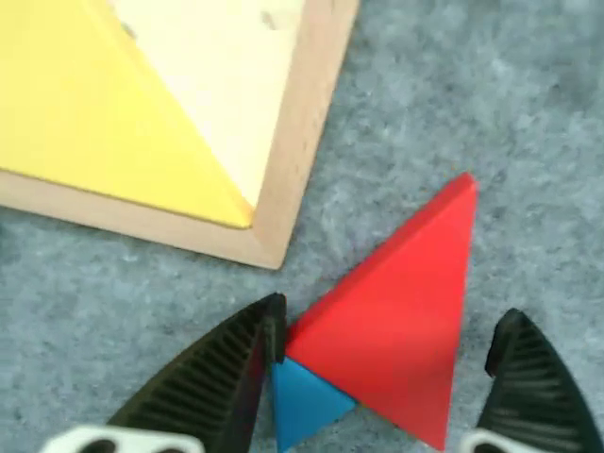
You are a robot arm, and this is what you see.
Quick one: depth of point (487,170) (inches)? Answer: around 4.1 inches
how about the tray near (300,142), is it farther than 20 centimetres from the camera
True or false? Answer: false
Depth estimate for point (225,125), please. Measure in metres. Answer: around 0.095 metres
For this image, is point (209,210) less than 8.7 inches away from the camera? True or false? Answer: true
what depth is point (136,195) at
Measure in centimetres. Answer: around 9.5 centimetres
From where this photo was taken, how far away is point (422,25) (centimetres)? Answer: around 8.9 centimetres
